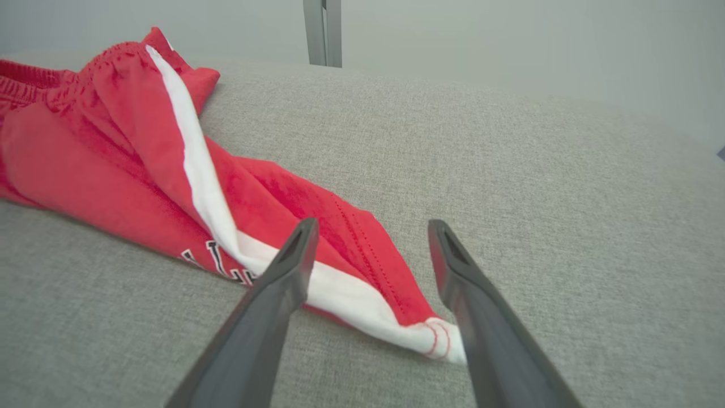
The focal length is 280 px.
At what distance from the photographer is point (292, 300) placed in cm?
8.2

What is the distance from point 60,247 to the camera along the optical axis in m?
0.14

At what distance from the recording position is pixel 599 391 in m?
0.11

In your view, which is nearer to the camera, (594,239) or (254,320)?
(254,320)

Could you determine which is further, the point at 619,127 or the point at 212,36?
the point at 212,36

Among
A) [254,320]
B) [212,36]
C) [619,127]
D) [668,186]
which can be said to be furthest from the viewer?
[212,36]

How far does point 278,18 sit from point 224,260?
630mm

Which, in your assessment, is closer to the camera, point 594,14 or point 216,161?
point 216,161

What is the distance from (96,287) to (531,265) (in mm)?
222

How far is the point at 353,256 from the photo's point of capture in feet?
0.45

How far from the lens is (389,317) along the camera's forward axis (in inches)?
4.55

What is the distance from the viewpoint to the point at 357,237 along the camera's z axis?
14.4 centimetres

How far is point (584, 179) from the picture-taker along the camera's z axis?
7.89 inches

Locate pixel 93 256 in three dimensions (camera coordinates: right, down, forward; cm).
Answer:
(-14.2, 2.9, 14.2)

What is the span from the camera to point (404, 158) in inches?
7.98

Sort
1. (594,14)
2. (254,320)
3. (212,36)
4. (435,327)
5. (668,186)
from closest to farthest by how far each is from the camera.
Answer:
(254,320) < (435,327) < (668,186) < (594,14) < (212,36)

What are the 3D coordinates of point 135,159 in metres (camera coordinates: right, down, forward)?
(-0.138, -0.026, 0.166)

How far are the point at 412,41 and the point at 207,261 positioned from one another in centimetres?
60.0

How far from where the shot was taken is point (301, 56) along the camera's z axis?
635mm

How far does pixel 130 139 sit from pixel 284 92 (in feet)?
0.47

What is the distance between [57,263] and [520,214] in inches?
10.35

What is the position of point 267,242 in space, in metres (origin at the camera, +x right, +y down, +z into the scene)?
(-0.048, 0.020, 0.139)

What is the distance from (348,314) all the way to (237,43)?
0.72 metres
